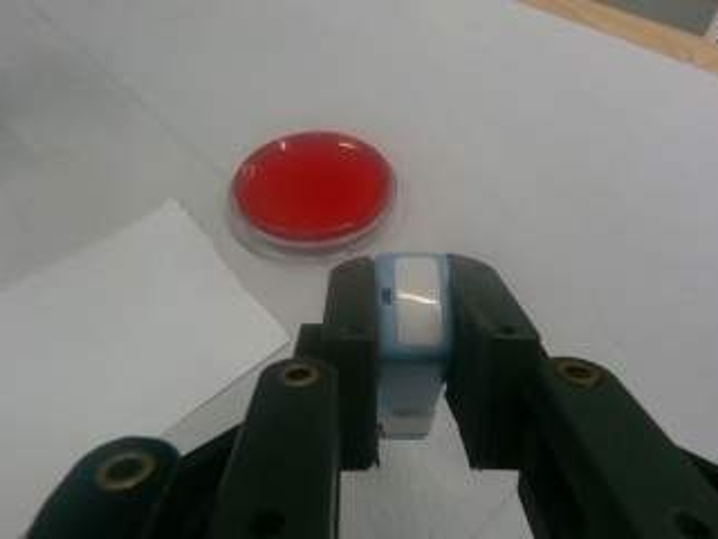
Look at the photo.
Input: Depth estimate for the spot at (250, 151), please.
Output: 0.273 metres.
Input: Which would the camera see as farther away: the spot at (571, 481) or the spot at (142, 400)?
Output: The spot at (142, 400).
Input: The spot at (636, 324) vs the spot at (483, 201), which is nearer the lens?
Output: The spot at (636, 324).
